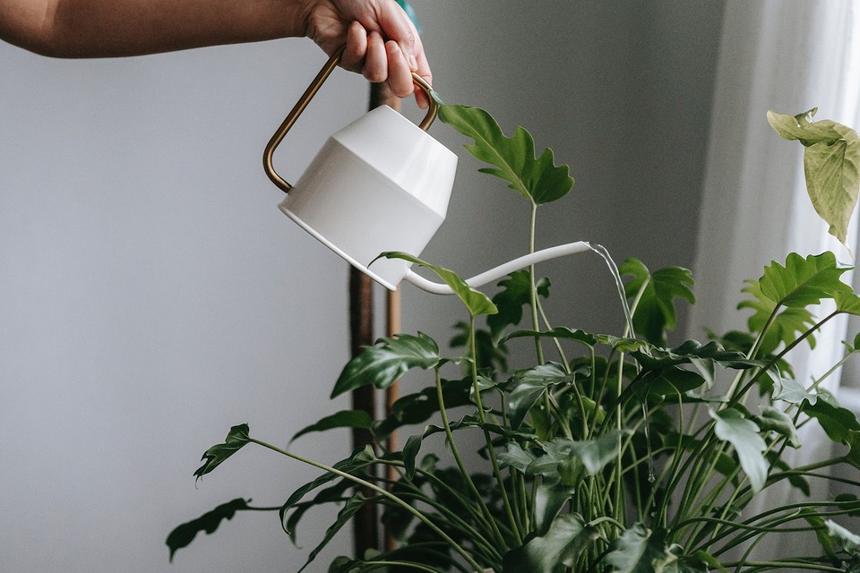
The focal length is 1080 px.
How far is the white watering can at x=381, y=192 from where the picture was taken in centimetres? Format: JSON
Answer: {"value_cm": 82.1}
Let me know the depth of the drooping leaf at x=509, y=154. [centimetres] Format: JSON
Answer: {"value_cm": 94.2}
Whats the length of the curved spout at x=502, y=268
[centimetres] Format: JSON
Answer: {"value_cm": 14.8}
